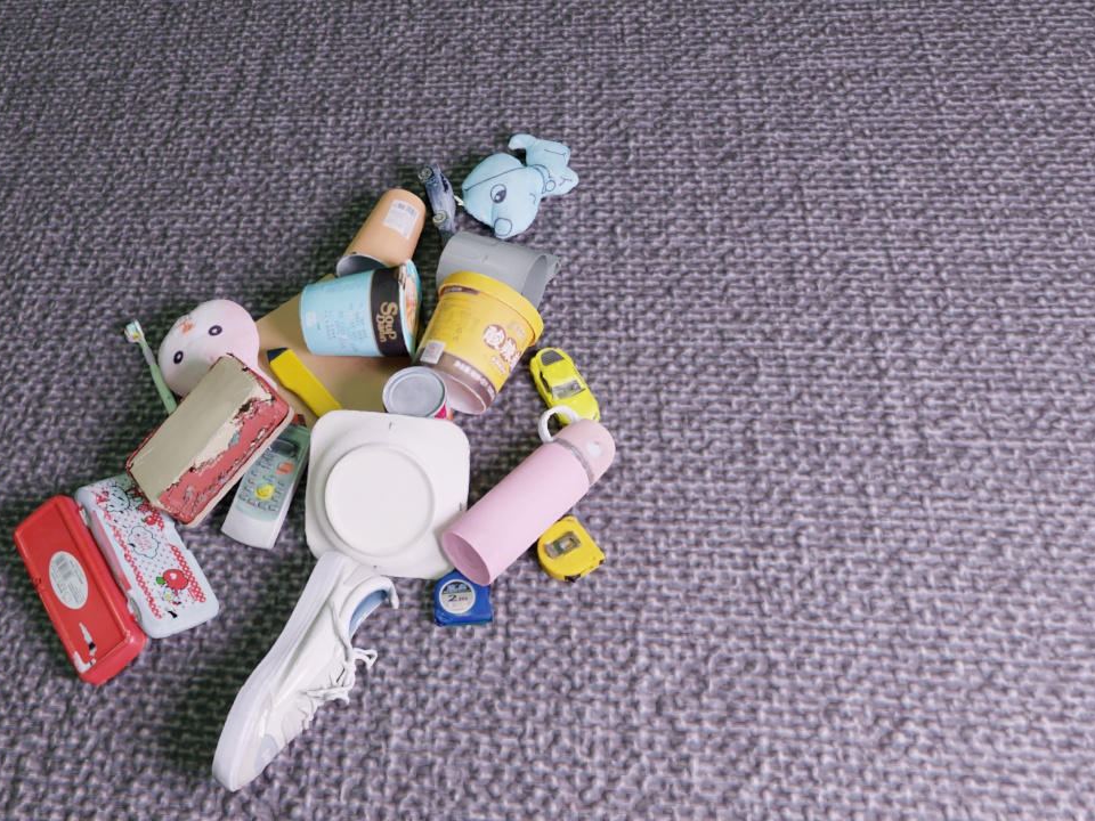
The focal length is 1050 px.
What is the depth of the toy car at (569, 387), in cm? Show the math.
Edges: (546, 347), (587, 418)
True span parallel to the image plane ≈ 8.8 cm
Span in pixels = √((587 − 546)² + (418 − 347)²) = 82 px
Distance from the camera = focal length × true span / span in pixels = 1050 × 8.8 / 82 = 112.7 cm
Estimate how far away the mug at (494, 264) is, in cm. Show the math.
Edges: (440, 257), (550, 280)
True span parallel to the image plane ≈ 12.8 cm
Span in pixels = √((550 − 440)² + (280 − 257)²) = 112 px
Distance from the camera = focal length × true span / span in pixels = 1050 × 12.8 / 112 = 120.0 cm
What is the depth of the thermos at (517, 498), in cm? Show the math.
Edges: (594, 420), (462, 574)
True span parallel to the image plane ≈ 19.7 cm
Span in pixels = √((594 − 462)² + (574 − 420)²) = 203 px
Distance from the camera = focal length × true span / span in pixels = 1050 × 19.7 / 203 = 101.9 cm
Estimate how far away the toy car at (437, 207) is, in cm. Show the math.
Edges: (428, 165), (451, 236)
True span parallel to the image plane ≈ 9.0 cm
Span in pixels = √((451 − 428)² + (236 − 165)²) = 75 px
Distance from the camera = focal length × true span / span in pixels = 1050 × 9.0 / 75 = 126.0 cm
